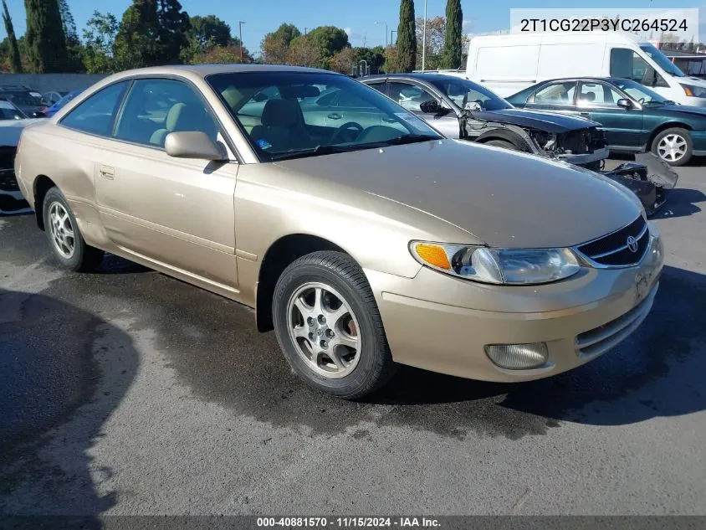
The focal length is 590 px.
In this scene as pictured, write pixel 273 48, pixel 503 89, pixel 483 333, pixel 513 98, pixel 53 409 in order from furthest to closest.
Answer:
pixel 273 48
pixel 503 89
pixel 513 98
pixel 53 409
pixel 483 333

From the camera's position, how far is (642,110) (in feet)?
31.9

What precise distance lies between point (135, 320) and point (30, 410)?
44.7 inches

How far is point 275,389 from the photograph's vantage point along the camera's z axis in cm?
305

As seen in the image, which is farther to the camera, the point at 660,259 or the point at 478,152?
the point at 478,152

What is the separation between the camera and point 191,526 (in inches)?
84.2

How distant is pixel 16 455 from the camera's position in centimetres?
252

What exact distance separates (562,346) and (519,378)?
0.22 m

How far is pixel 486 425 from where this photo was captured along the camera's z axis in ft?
8.94

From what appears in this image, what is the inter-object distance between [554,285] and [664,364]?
1.33m

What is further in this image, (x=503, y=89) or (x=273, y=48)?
(x=273, y=48)

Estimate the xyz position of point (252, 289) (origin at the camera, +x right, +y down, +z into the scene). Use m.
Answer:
(-0.55, 0.13, 3.17)

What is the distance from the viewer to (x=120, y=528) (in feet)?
6.96

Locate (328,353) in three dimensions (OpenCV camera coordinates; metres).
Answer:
(-0.12, 0.44, 2.90)

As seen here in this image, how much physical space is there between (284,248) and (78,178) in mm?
2082

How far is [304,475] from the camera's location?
94.4 inches

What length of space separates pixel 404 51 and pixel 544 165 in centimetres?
4232

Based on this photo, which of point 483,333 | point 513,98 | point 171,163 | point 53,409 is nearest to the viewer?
point 483,333

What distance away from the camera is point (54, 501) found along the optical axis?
2251 millimetres

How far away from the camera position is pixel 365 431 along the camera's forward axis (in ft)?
8.83

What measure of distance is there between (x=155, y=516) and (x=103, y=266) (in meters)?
3.27

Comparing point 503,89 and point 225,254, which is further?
point 503,89

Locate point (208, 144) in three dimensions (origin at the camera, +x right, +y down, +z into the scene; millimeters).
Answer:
(-775, -647, 3142)
